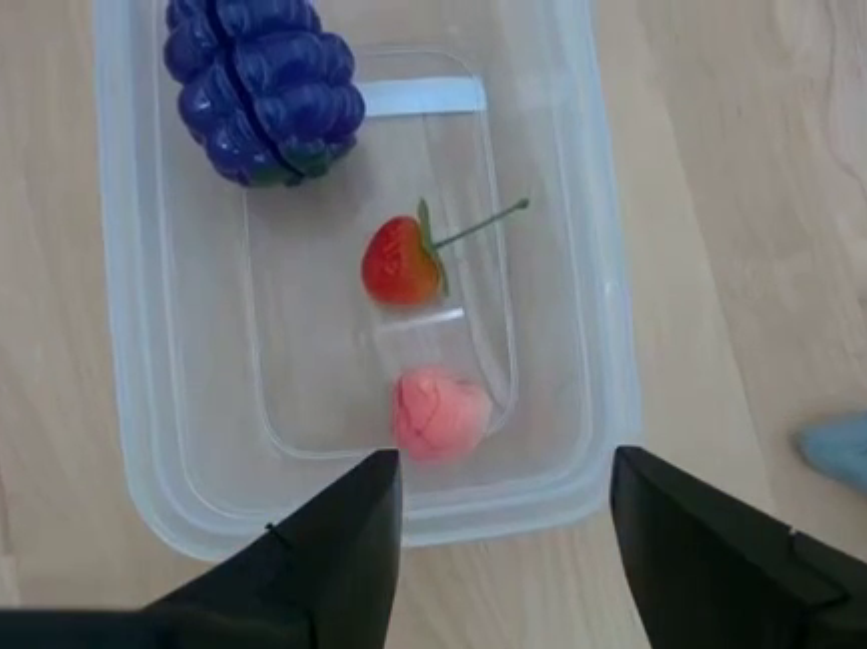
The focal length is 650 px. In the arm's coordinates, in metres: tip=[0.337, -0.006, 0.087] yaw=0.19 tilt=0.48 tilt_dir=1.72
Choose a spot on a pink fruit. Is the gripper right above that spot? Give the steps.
Pink fruit: pixel (441, 413)
Where the gripper would land: (470, 460)
Offset right in the picture ≈ -0.010 m
Offset up in the picture ≈ 0.013 m
Picture right, in the arm's axes = (cos(yaw), sin(yaw)) = (cos(0.19), sin(0.19)) = (0.982, 0.189)
Picture up, in the arm's axes = (-sin(yaw), cos(yaw)) = (-0.189, 0.982)
Move = offset right × picture right + offset up × picture up = -0.010 × (0.982, 0.189) + 0.013 × (-0.189, 0.982) = (-0.012, 0.011) m
Target = tip + move = (0.337, -0.006) + (-0.012, 0.011) = (0.325, 0.005) m
Distance to move = √((-0.012)² + 0.011²) = 0.016 m
Lined up (within 0.02 m)? 0.016 < 0.02, so yes
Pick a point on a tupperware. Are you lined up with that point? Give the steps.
Tupperware: pixel (181, 499)
Where the gripper would land: (470, 460)
Offset right in the picture ≈ -0.088 m
Offset up in the picture ≈ -0.013 m
Picture right, in the arm's axes = (cos(yaw), sin(yaw)) = (cos(0.19), sin(0.19)) = (0.982, 0.189)
Picture up, in the arm's axes = (-sin(yaw), cos(yaw)) = (-0.189, 0.982)
Move = offset right × picture right + offset up × picture up = -0.088 × (0.982, 0.189) + (-0.013) × (-0.189, 0.982) = (-0.084, -0.029) m
Target = tip + move = (0.337, -0.006) + (-0.084, -0.029) = (0.253, -0.035) m
Distance to move = √((-0.084)² + (-0.029)²) = 0.089 m
Lined up (within 0.02 m)? 0.089 ≥ 0.02, so no
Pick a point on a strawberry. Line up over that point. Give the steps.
Strawberry: pixel (399, 261)
Where the gripper would land: (470, 460)
Offset right in the picture ≈ -0.022 m
Offset up in the picture ≈ 0.056 m
Picture right, in the arm's axes = (cos(yaw), sin(yaw)) = (cos(0.19), sin(0.19)) = (0.982, 0.189)
Picture up, in the arm's axes = (-sin(yaw), cos(yaw)) = (-0.189, 0.982)
Move = offset right × picture right + offset up × picture up = -0.022 × (0.982, 0.189) + 0.056 × (-0.189, 0.982) = (-0.032, 0.051) m
Target = tip + move = (0.337, -0.006) + (-0.032, 0.051) = (0.305, 0.045) m
Distance to move = √((-0.032)² + 0.051²) = 0.060 m
Lined up already (within 0.02 m)? 0.060 ≥ 0.02, so no
